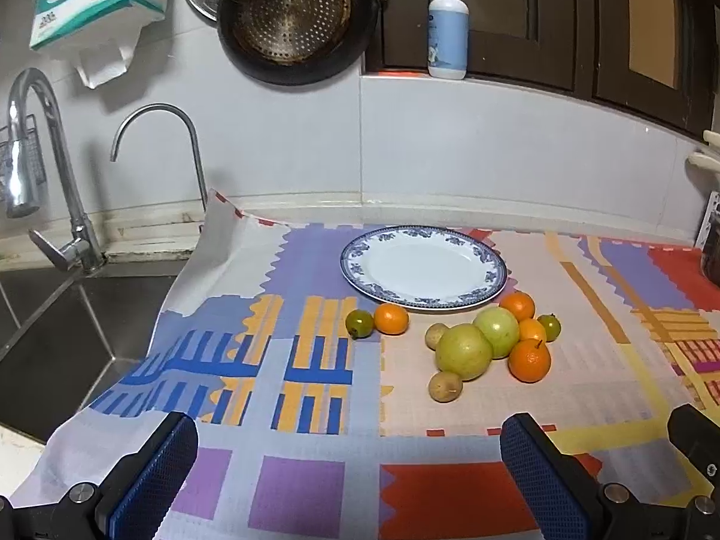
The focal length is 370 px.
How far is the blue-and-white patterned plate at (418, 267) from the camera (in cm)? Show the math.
Real size ≈ 21.7 cm
Opposite edges: (340, 263), (506, 274)
Size in the image = √((506 − 340)² + (274 − 263)²) = 166 px
Depth = focal length × real size ÷ size in the image = 370 × 21.7 ÷ 166 = 48.4 cm
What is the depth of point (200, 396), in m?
0.31
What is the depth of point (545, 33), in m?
0.42
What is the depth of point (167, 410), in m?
0.29
